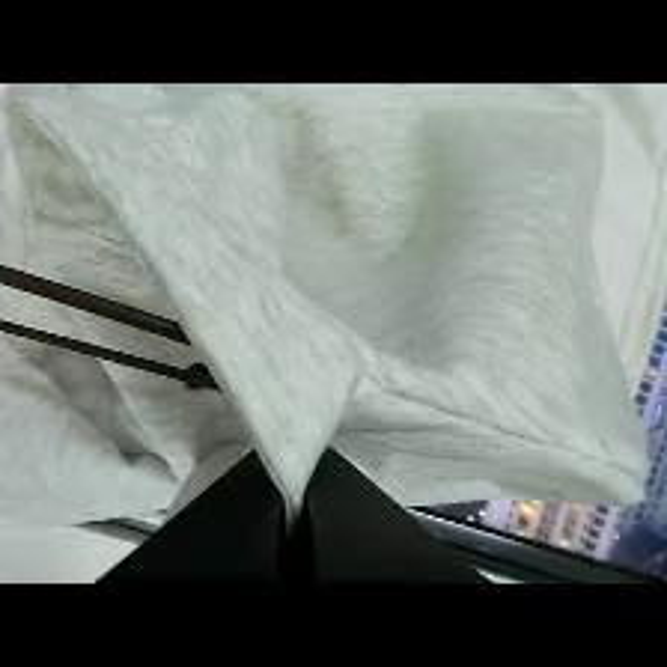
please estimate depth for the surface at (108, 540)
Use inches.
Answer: It's 17.8 inches away.
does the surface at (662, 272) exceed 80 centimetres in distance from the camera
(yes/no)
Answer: no
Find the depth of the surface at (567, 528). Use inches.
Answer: Approximately 17.2 inches.
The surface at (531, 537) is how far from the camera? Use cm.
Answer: 43.9 centimetres, roughly.
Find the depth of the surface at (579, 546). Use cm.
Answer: The camera is 43.9 centimetres from the surface at (579, 546).
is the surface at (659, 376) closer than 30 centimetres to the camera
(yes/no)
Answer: no
